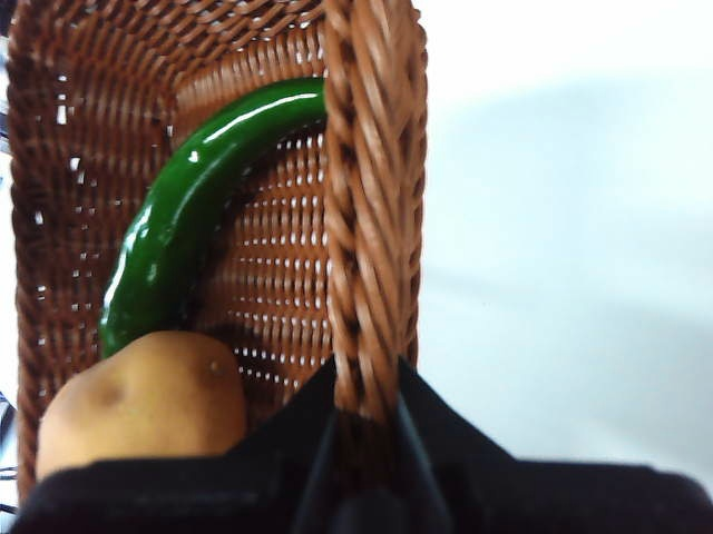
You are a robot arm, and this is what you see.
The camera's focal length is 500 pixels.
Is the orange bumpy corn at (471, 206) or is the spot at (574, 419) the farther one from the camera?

No orange bumpy corn in view, so I can't say.

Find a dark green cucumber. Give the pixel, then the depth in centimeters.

(191, 213), 18.8 centimeters

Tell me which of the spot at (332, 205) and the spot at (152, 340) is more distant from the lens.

The spot at (152, 340) is further away.

